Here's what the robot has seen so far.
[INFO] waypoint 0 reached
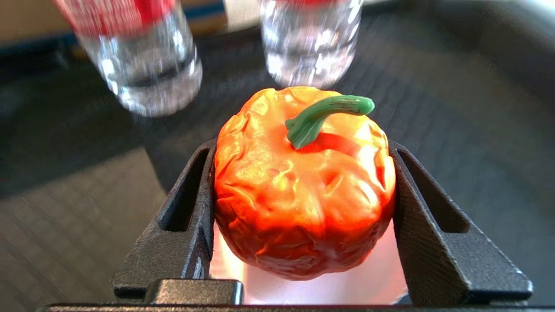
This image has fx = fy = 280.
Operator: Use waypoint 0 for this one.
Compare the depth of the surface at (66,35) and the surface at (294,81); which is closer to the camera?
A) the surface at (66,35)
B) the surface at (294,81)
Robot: B)
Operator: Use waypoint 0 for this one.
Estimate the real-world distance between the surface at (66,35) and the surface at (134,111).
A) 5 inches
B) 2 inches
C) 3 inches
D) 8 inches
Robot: A)
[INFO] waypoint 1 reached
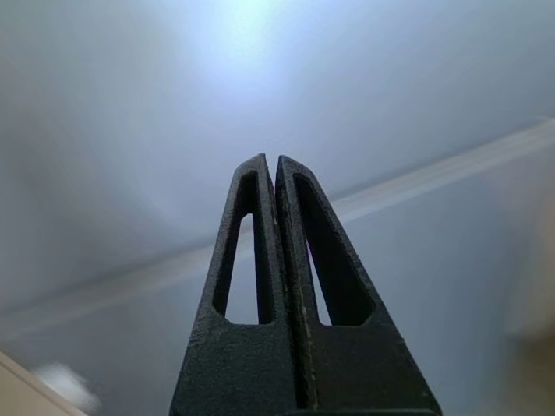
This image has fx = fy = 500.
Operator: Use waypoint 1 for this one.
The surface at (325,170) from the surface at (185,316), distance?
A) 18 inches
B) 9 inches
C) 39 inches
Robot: B)
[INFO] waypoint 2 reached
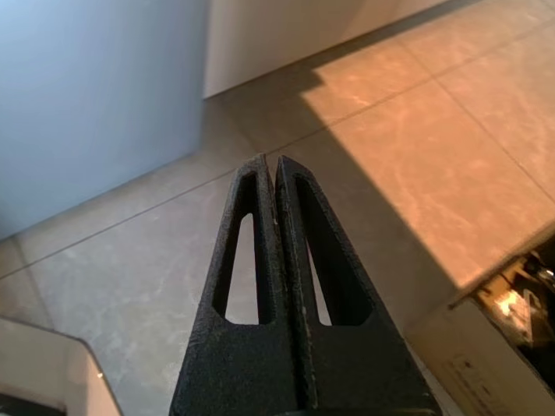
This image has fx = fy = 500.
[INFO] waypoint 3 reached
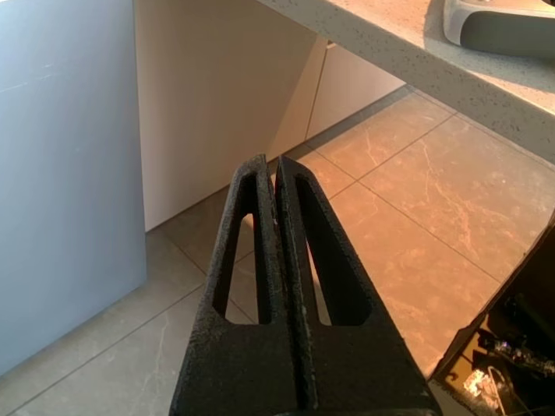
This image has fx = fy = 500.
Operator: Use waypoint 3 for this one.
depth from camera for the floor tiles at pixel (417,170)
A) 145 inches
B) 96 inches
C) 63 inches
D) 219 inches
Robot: C)
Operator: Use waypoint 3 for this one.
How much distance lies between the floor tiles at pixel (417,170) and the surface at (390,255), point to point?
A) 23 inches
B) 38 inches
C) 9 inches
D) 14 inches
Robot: D)
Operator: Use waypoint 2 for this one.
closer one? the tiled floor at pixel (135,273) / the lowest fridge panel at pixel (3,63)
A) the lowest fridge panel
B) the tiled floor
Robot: A)
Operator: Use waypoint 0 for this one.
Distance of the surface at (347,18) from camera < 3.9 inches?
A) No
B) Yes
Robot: A)
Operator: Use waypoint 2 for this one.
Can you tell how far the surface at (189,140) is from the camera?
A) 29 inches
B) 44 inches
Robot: B)
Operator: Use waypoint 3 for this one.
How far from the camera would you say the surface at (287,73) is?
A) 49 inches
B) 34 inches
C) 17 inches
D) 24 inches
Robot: A)
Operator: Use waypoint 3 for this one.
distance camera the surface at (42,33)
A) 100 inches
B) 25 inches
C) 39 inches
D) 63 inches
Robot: B)
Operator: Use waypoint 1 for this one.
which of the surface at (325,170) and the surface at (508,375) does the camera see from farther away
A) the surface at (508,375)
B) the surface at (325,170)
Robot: A)
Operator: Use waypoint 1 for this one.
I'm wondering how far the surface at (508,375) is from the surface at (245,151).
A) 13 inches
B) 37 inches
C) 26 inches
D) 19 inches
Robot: B)
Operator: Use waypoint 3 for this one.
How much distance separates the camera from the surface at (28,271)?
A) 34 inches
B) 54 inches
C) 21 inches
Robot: A)
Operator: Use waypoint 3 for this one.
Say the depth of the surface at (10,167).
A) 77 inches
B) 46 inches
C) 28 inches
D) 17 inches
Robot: C)
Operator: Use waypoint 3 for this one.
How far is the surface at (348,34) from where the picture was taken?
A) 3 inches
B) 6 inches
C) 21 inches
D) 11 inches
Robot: C)
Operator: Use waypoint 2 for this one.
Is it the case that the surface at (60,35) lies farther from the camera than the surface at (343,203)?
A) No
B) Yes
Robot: A)
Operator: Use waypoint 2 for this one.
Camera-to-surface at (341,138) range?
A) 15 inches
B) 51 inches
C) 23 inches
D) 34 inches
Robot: B)
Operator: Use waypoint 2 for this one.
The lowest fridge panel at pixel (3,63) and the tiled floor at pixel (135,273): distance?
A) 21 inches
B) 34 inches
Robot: A)
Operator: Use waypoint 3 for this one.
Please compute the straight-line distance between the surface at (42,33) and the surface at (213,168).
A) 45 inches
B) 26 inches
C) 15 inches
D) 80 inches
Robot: B)
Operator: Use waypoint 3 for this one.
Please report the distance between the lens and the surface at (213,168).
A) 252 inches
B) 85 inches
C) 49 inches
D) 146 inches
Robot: C)
